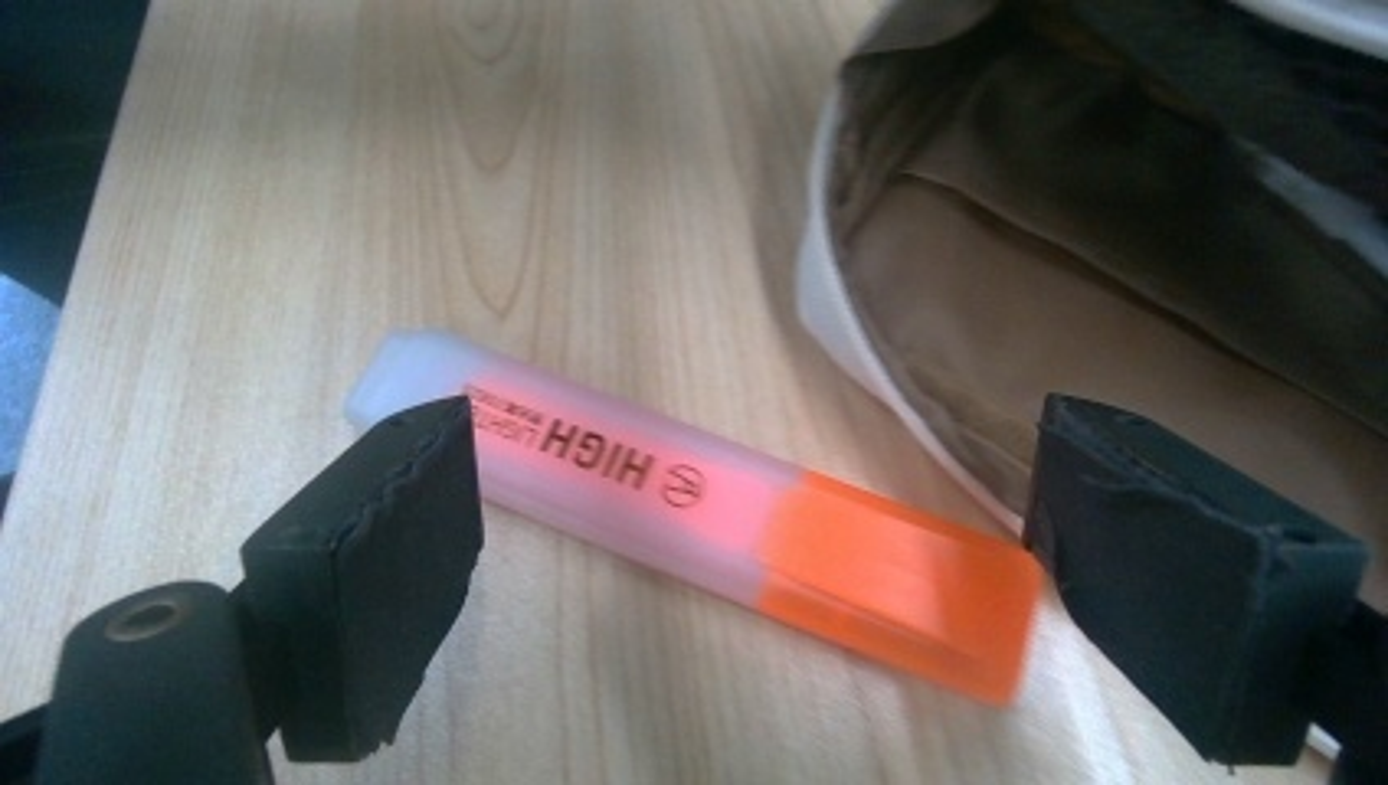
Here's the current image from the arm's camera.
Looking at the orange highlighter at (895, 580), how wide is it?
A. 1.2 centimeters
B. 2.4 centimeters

B. 2.4 centimeters

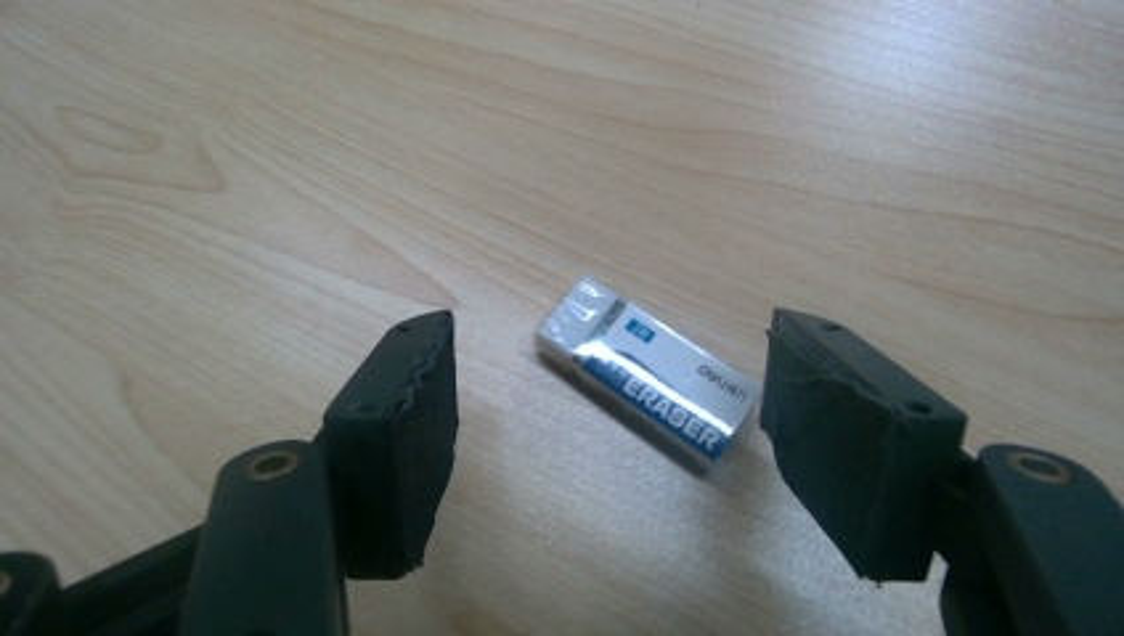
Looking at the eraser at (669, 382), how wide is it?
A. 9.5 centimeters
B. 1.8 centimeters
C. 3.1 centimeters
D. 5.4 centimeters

B. 1.8 centimeters

